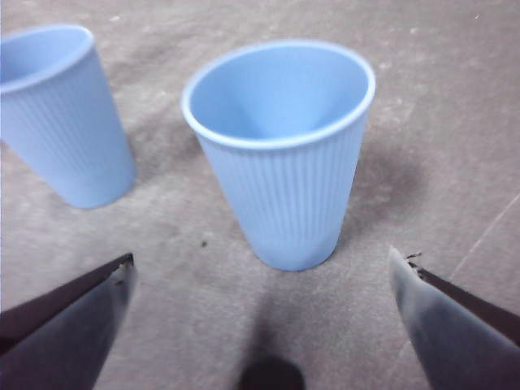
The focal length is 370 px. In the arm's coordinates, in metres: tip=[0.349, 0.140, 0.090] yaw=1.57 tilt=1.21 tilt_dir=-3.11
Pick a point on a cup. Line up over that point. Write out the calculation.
Cup: pixel (275, 110)
Spot straight below the gripper: (277, 354)
Gap right in the picture ≈ 0.005 m
Gap up in the picture ≈ 0.103 m
Picture right, in the arm's axes = (cos(yaw), sin(yaw)) = (cos(1.57), sin(1.57)) = (0.001, 1.000)
Picture up, in the arm's axes = (-sin(yaw), cos(yaw)) = (-1.000, 0.001)
Move = gap right × picture right + gap up × picture up = 0.005 × (0.001, 1.000) + 0.103 × (-1.000, 0.001) = (-0.103, 0.005) m
New position = tip + move = (0.349, 0.140) + (-0.103, 0.005) = (0.246, 0.145) m
Distance to move = √((-0.103)² + 0.005²) = 0.103 m
Already lined up (within 0.02 m)? 0.103 ≥ 0.02, so no
